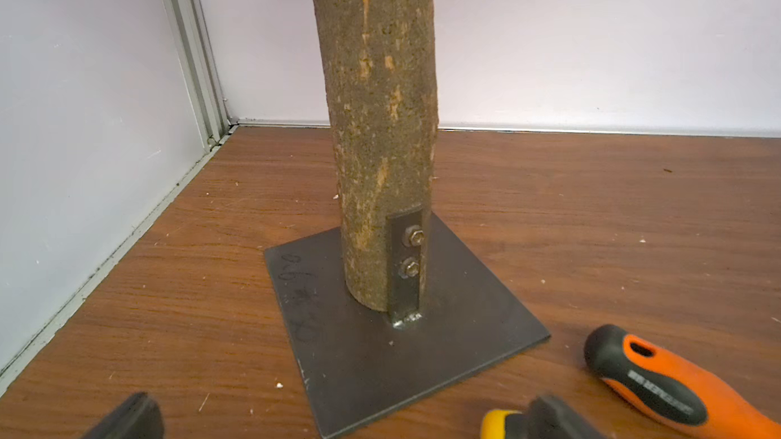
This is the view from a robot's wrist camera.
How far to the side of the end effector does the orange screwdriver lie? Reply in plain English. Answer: Seen from the wrist camera, the orange screwdriver is offset from the fingertips by 155 mm right.
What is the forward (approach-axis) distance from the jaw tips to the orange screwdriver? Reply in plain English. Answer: To be level with the orange screwdriver, the gripper must still advance 52 mm.
